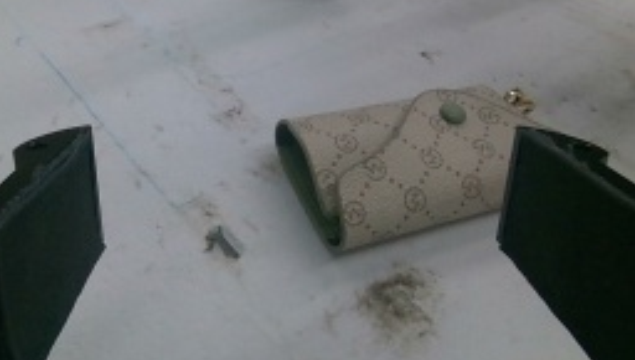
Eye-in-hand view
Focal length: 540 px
Question: Work out how far the pouch located at 398,162 is from the camera's viewpoint. (Unit: cm)
Answer: Estimated at 20 cm.

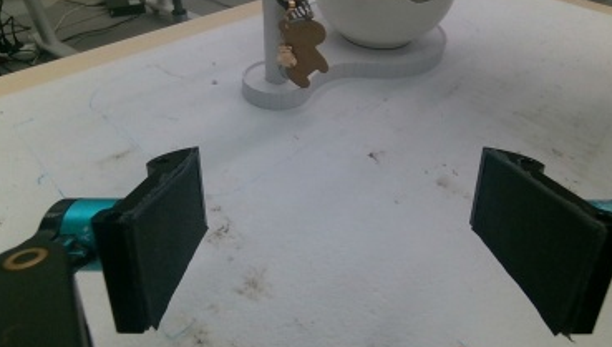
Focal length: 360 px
Question: Work out how far the brown bear keychain located at 302,50 is from the camera's viewpoint. (Unit: cm)
Answer: Estimated at 26 cm.

